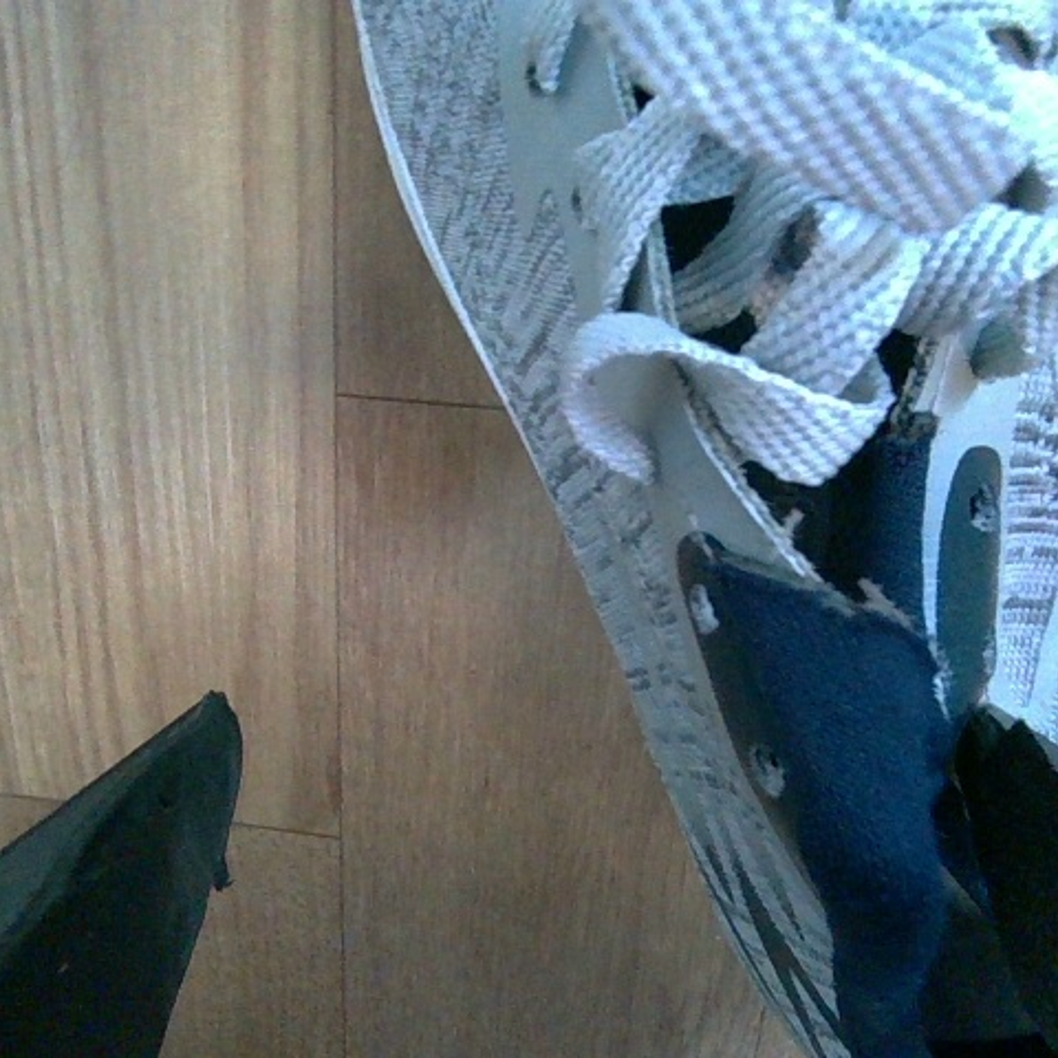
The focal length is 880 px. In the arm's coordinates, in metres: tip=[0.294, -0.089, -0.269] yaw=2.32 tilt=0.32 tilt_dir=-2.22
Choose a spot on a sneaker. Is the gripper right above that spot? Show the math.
Sneaker: pixel (768, 258)
Going straight down, the gripper lands at: (571, 563)
Offset right in the picture ≈ 0.012 m
Offset up in the picture ≈ 0.049 m
Picture right, in the arm's axes = (cos(yaw), sin(yaw)) = (cos(2.32), sin(2.32)) = (-0.681, 0.732)
Picture up, in the arm's axes = (-sin(yaw), cos(yaw)) = (-0.732, -0.681)
Move = offset right · picture right + offset up · picture up = 0.012 · (-0.681, 0.732) + 0.049 · (-0.732, -0.681) = (-0.044, -0.025) m
Target = tip + move = (0.294, -0.089) + (-0.044, -0.025) = (0.250, -0.114) m
Distance to move = √((-0.044)² + (-0.025)²) = 0.051 m
Lined up (within 0.02 m)? 0.051 ≥ 0.02, so no
